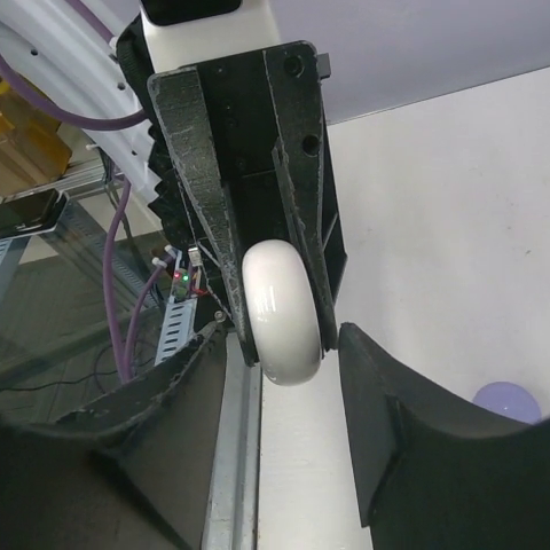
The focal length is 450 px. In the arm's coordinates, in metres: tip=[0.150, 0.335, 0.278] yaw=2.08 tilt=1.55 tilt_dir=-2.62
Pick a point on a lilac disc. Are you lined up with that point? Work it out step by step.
Lilac disc: at (505, 401)
Where the gripper would land if lowered straight down: (282, 331)
Offset right in the image ≈ 0.101 m
Offset up in the image ≈ 0.060 m (as if seen from straight overhead; perspective puts the point's pixel below the landing spot)
Image right, in the arm's axes = (cos(yaw), sin(yaw)) = (cos(2.08), sin(2.08)) = (-0.487, 0.873)
Image up, in the arm's axes = (-sin(yaw), cos(yaw)) = (-0.873, -0.487)
Move = offset right × image right + offset up × image up = 0.101 × (-0.487, 0.873) + 0.060 × (-0.873, -0.487) = (-0.102, 0.059) m
Goal = tip + move = (0.150, 0.335) + (-0.102, 0.059) = (0.048, 0.394) m
Length of the move = √((-0.102)² + 0.059²) = 0.118 m
Lined up (within 0.02 m)? 0.118 ≥ 0.02, so no
